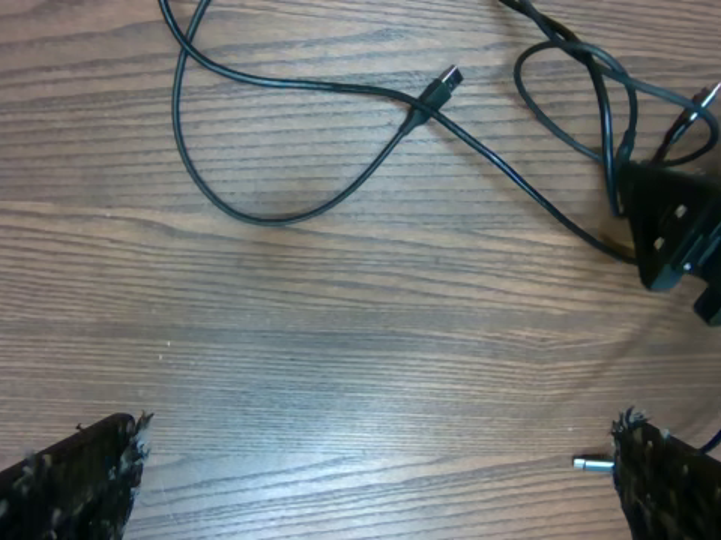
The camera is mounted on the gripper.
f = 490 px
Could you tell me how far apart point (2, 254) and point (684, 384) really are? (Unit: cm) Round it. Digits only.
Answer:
47
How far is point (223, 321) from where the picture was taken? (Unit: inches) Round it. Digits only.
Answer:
13
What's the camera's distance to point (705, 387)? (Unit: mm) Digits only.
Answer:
351
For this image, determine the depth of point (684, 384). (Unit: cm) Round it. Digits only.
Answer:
35
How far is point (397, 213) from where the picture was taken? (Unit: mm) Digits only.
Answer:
314
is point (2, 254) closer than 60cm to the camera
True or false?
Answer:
True
